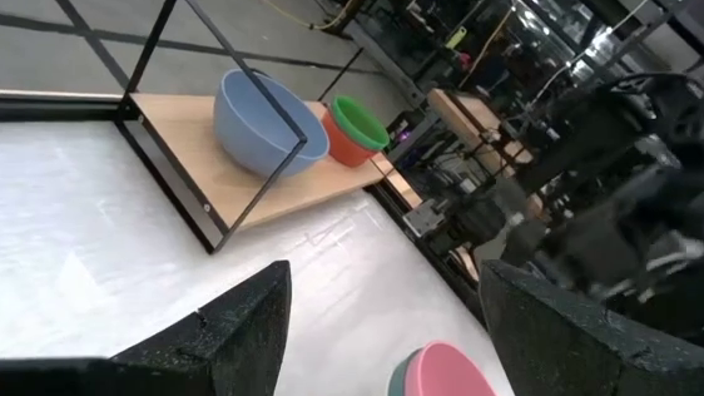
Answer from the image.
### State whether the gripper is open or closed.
The gripper is open.

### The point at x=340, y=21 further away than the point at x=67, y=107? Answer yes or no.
Yes.

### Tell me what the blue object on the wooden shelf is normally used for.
It is a bowl, normally used for holding or mixing food.

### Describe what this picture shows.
A gripper's two dark fingers reach over a shiny white surface with a pink bowl-like item near them, while blue, green and red bowls sit on a wooden shelf with a black metal frame and dark equipment fills the background.

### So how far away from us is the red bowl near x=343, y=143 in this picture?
Looks like 666 millimeters.

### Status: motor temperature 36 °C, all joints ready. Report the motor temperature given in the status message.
36 °C

